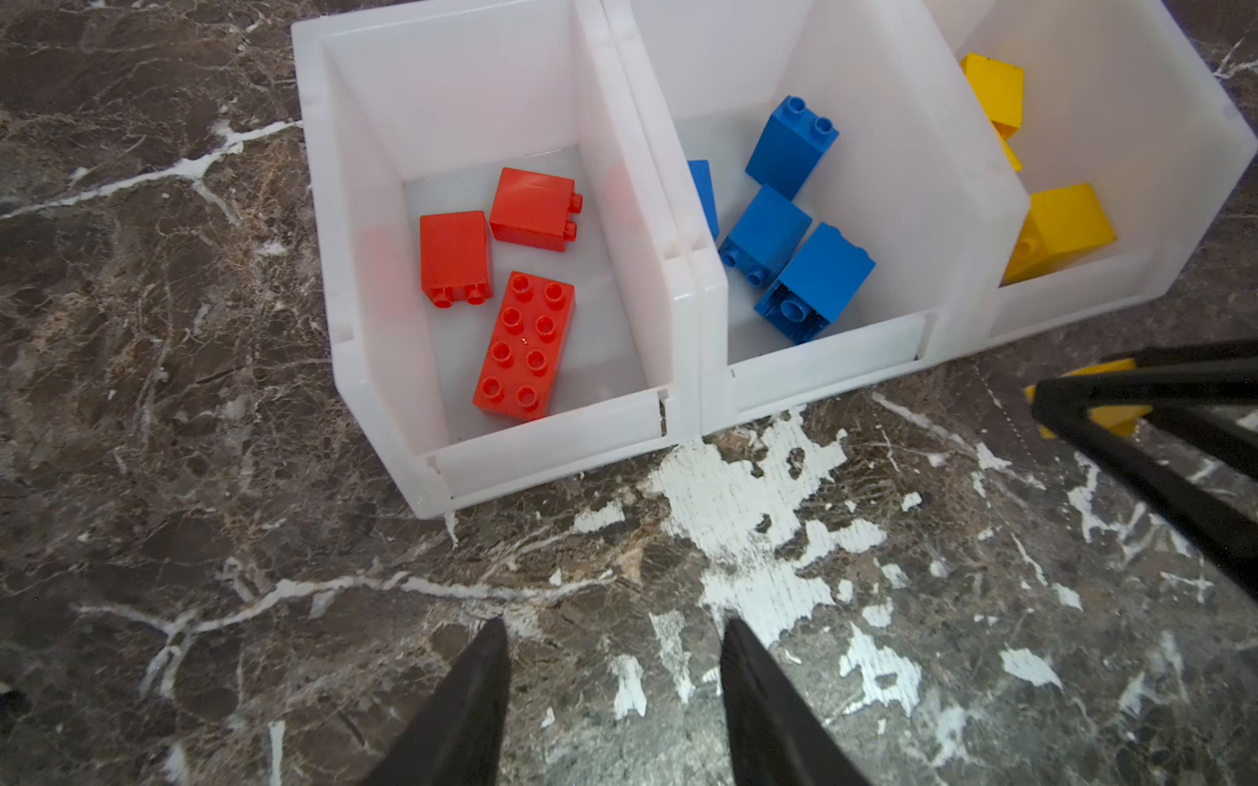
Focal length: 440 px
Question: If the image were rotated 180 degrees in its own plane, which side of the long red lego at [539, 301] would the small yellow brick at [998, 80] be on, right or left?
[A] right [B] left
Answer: B

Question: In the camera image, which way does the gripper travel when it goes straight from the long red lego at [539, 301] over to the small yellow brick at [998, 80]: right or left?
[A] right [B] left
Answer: A

